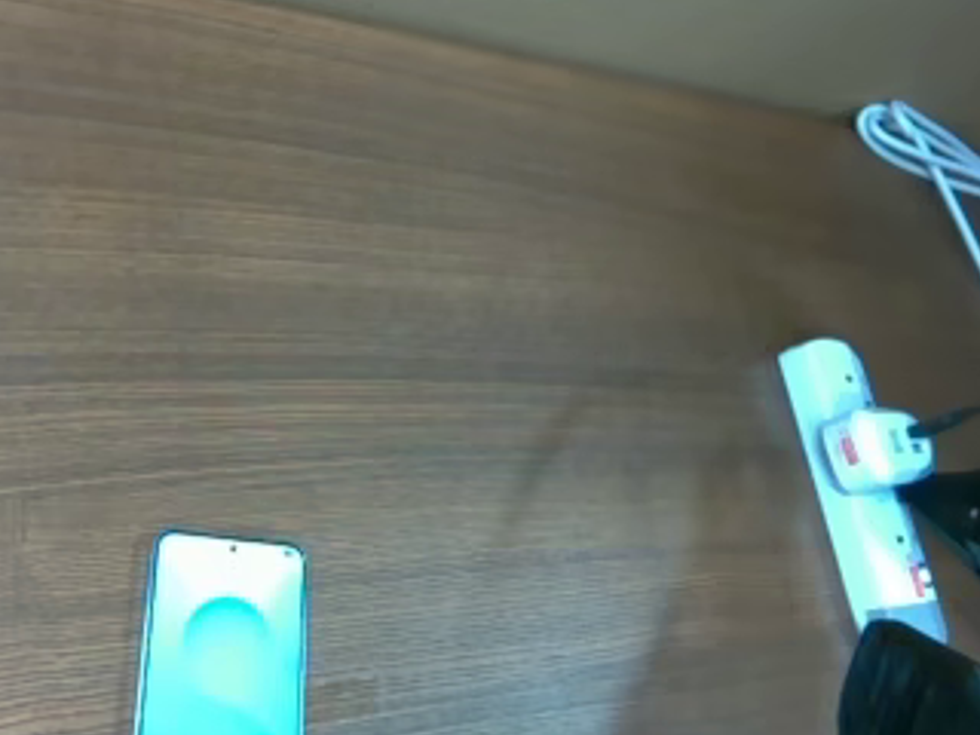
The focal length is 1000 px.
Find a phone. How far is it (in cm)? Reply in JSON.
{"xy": [222, 696], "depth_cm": 40.8}
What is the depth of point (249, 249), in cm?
50.7
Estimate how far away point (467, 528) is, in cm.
50.2
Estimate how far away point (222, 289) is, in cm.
49.0
